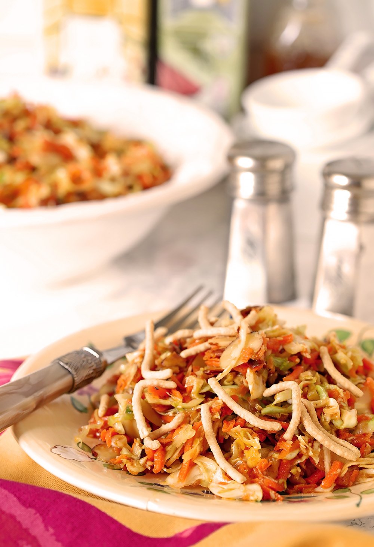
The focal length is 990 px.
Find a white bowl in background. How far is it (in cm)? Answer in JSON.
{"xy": [309, 106], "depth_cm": 77.6}
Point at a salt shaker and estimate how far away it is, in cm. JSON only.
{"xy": [260, 223], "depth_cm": 64.1}
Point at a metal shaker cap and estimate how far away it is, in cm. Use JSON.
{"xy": [260, 169], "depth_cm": 61.9}
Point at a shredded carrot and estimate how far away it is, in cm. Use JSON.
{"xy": [186, 462], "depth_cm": 45.9}
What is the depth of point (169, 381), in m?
0.48
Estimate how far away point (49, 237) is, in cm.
61.5
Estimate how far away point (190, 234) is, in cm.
77.3
